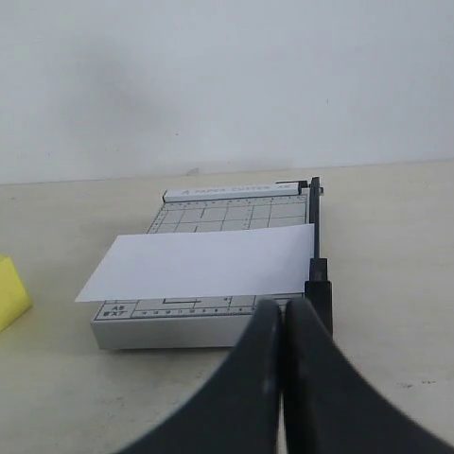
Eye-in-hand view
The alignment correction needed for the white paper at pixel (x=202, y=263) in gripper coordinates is 7.4 cm left and 13.1 cm down.
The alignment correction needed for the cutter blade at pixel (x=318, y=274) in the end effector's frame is 2.9 cm right and 10.3 cm down.
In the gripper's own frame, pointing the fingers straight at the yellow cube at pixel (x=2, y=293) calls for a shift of 26.0 cm left and 15.7 cm down.
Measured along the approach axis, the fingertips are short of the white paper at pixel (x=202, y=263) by 29.3 cm.
